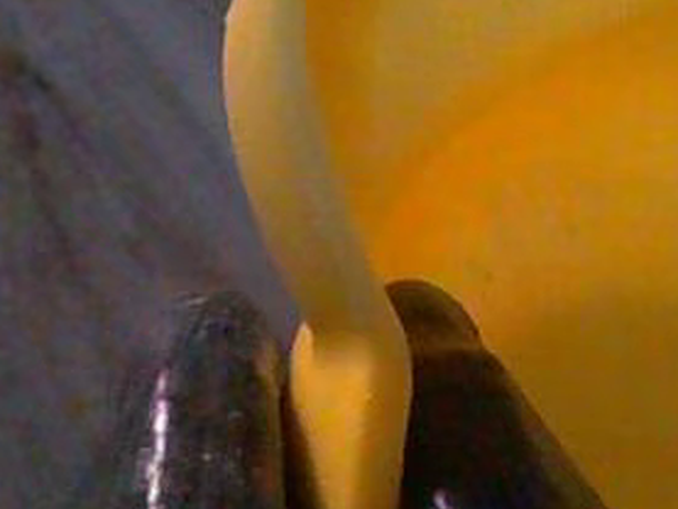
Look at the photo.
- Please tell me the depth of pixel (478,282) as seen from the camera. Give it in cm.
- 12.8 cm
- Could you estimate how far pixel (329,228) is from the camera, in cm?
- 6.9 cm
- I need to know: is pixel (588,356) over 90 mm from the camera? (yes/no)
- Yes
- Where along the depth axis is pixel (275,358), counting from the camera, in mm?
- 75 mm
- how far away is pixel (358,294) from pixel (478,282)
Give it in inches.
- 2.4 in
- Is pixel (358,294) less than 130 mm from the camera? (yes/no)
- Yes
